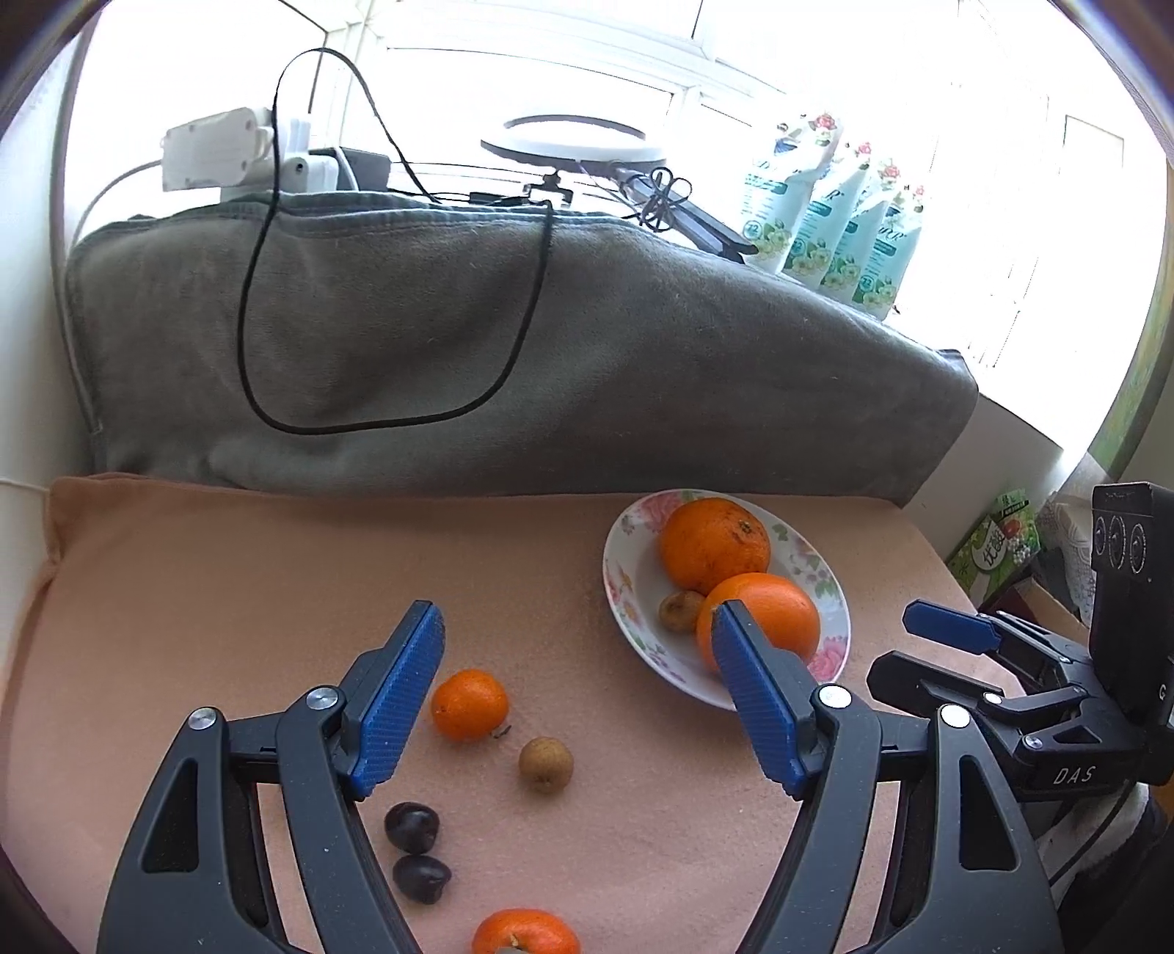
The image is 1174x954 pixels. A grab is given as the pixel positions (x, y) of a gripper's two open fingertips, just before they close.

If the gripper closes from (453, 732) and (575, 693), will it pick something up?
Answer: No

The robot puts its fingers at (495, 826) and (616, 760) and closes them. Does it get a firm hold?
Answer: No

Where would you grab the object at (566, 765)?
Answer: [[496, 808], [586, 726]]

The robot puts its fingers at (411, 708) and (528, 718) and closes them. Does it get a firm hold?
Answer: Yes

